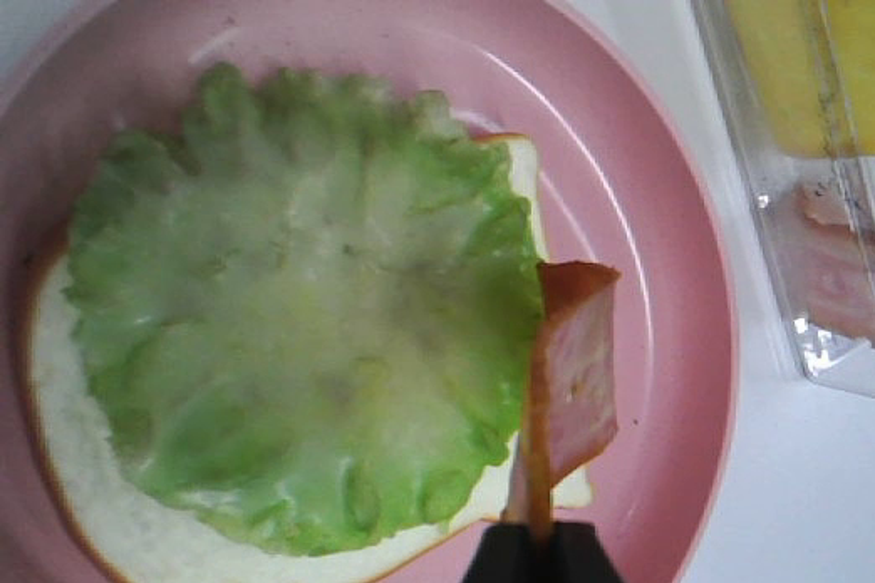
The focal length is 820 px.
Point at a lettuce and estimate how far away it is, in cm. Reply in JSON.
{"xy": [304, 292], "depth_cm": 18.6}
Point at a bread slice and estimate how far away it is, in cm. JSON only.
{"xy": [170, 560], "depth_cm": 18.1}
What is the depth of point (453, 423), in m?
0.207
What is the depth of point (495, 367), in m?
0.211
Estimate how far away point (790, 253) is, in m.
0.305
